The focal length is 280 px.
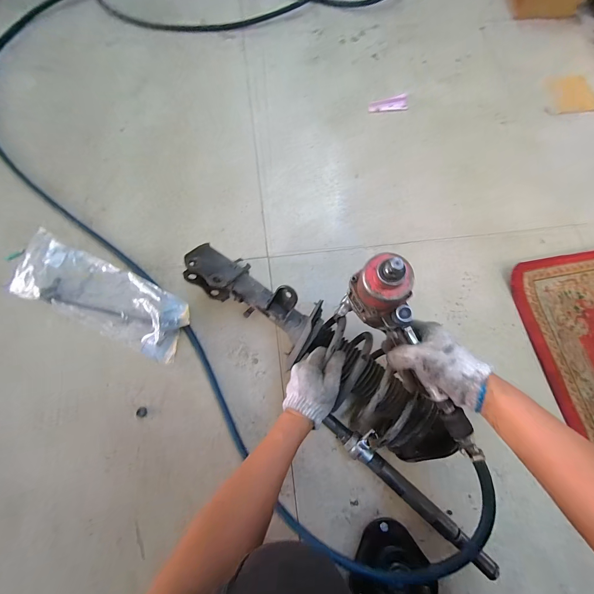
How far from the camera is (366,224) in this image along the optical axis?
71.9cm

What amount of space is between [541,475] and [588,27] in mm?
1534

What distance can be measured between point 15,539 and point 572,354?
1.182 meters

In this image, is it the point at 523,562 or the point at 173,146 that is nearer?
the point at 523,562

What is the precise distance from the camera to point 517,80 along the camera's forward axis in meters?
0.916

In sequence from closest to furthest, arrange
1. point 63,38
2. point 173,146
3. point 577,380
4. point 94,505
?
point 94,505, point 577,380, point 173,146, point 63,38

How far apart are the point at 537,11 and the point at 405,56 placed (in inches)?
20.48

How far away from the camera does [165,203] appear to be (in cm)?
73.0

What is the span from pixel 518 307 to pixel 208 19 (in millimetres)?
1306

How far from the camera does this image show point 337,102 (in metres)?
0.845

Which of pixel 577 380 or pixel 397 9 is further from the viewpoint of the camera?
pixel 397 9

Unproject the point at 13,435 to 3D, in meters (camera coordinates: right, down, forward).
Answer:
(-0.584, 0.286, 0.563)

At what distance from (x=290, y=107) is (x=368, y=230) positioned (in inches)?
17.58

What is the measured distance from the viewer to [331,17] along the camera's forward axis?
38.71 inches

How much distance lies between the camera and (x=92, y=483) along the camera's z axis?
1.638 ft

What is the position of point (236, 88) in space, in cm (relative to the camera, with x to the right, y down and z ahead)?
(-18.4, -63.2, 85.8)

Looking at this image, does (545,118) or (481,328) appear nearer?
(481,328)

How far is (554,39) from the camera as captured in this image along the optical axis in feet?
3.206

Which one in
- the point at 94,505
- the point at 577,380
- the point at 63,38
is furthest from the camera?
the point at 63,38

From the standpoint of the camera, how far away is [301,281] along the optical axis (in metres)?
0.661

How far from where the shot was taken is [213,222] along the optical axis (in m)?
0.716

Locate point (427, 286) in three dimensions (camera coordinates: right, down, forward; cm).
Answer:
(31.2, -2.3, 67.1)

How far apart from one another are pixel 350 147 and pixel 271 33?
52.7 centimetres
